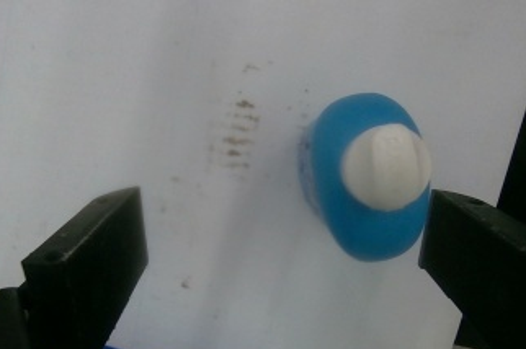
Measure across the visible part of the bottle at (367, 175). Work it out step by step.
Physical size ≈ 7.9 cm
Opposite edges: (332, 103), (405, 251)
Size in the image = sqrt((405 - 332)^2 + (251 - 103)^2) = 165 px
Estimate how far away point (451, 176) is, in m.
0.313
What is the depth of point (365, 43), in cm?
31.0
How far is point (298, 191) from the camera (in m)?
0.326
